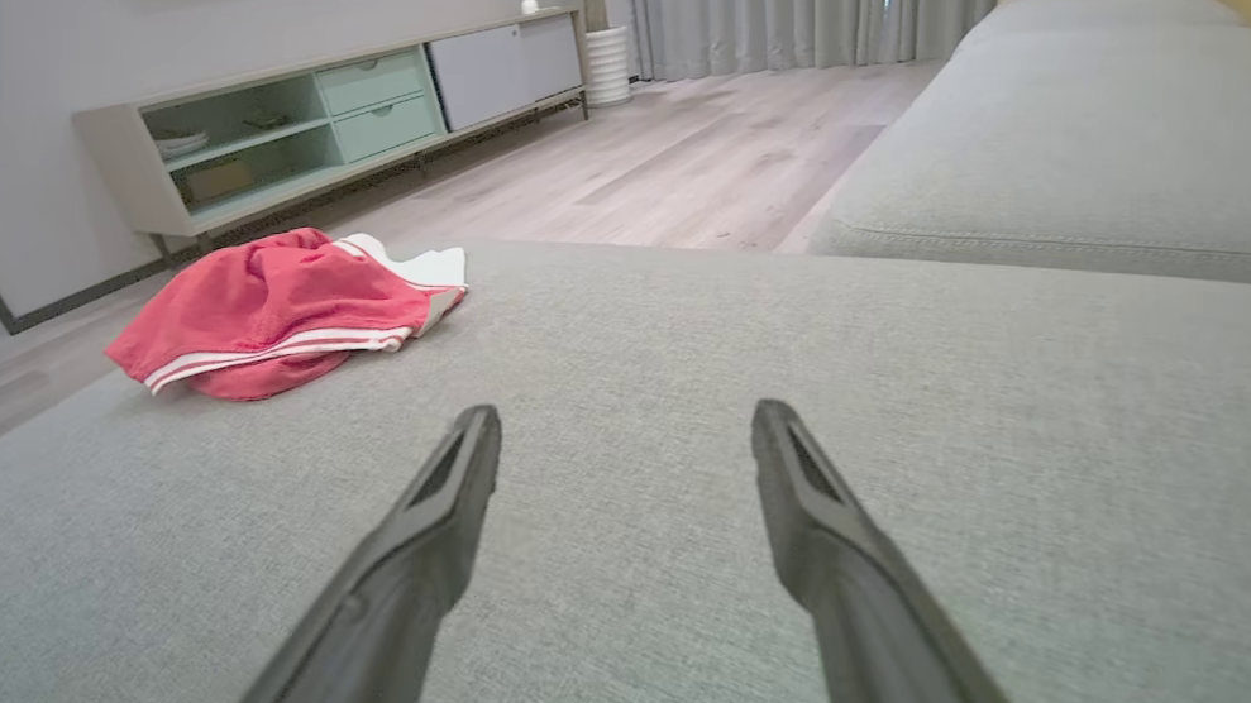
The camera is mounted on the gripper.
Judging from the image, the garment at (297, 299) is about 24.6 cm long.
